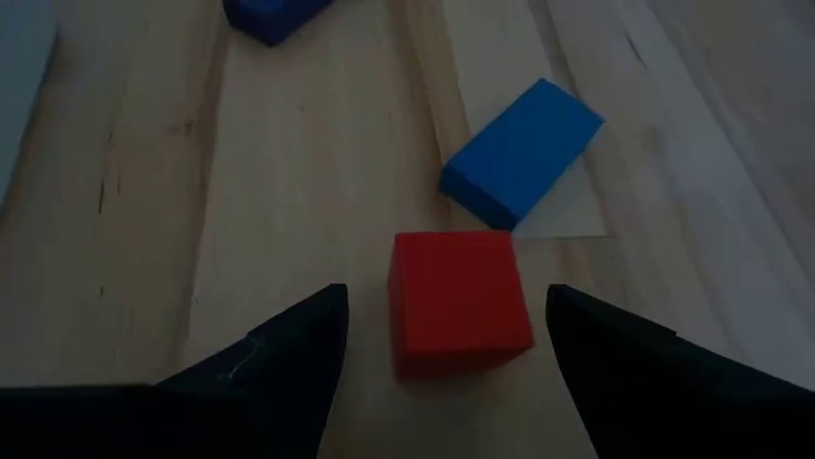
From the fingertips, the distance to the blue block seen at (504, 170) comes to 5.1 centimetres.
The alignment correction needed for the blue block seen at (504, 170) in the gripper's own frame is 2.0 centimetres to the right and 2.7 centimetres up.
